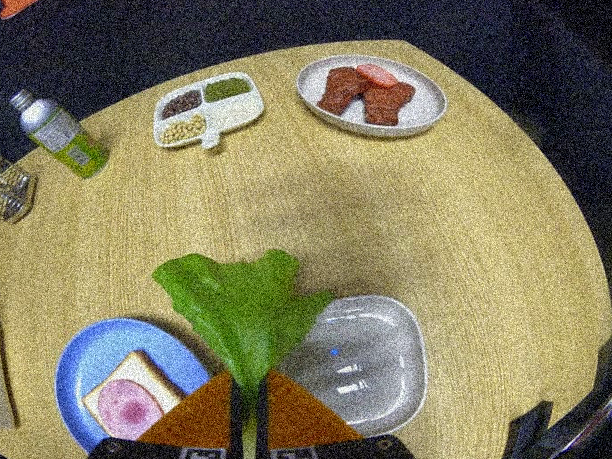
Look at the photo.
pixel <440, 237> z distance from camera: 10.6in.
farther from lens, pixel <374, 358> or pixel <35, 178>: Pixel <35, 178>.
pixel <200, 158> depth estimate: 13.3in.
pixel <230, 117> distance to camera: 14.1in.
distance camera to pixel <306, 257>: 10.6in.
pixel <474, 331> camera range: 8.7in.
